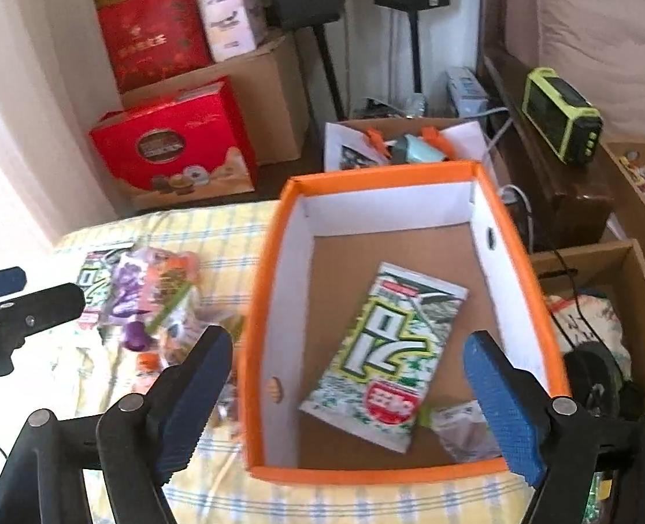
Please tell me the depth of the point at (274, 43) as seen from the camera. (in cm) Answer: It's 62.7 cm away.
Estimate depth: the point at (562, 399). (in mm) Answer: The depth is 69 mm.
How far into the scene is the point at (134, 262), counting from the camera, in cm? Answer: The point at (134, 262) sits about 35.4 cm away.
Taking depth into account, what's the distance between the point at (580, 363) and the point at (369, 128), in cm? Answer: I get 60.9 cm.
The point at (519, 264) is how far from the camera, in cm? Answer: Roughly 21.8 cm from the viewpoint.
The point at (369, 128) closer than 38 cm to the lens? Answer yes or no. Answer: No.
